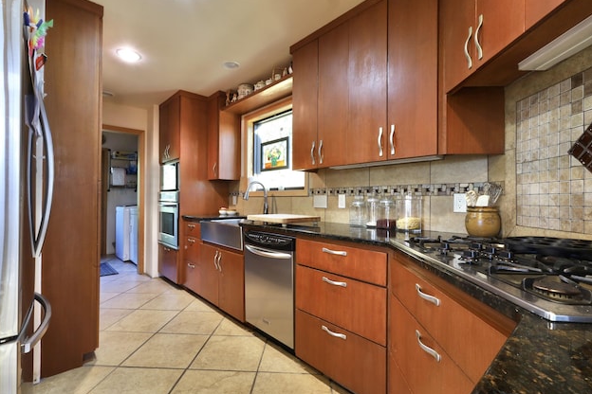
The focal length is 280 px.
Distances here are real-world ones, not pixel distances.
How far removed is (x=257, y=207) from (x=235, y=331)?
1.34 metres

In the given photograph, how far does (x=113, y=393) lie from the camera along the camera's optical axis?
1527mm

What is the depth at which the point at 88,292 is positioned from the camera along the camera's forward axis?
1788 millimetres

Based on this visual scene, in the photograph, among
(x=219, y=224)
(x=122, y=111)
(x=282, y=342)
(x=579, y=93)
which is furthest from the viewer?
(x=122, y=111)

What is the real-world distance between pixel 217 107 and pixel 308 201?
170cm

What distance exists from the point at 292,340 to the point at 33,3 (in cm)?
242

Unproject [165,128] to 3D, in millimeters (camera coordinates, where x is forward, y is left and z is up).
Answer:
(3648, 1711, 901)

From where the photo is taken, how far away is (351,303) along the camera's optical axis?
1471mm

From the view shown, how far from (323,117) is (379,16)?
697mm

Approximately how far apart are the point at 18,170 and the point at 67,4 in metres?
1.61

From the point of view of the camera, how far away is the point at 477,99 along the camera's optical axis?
1.49 metres

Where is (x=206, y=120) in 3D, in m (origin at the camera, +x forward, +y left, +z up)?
(3.51, 1.13, 0.96)

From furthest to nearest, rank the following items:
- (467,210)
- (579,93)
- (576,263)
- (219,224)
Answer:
(219,224) > (467,210) > (579,93) > (576,263)

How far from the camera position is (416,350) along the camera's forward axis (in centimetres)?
108

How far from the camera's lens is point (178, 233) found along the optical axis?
3313 millimetres

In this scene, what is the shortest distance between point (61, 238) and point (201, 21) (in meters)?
1.73

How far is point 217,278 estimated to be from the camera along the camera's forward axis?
262 cm

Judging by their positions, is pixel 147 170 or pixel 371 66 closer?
pixel 371 66

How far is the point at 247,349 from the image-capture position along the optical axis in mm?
1986

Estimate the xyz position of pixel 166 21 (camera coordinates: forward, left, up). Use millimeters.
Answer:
(2029, 943, 1279)

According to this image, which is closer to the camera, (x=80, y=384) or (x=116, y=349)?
(x=80, y=384)

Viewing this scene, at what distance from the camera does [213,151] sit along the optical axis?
3.39 meters

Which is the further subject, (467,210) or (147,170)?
(147,170)
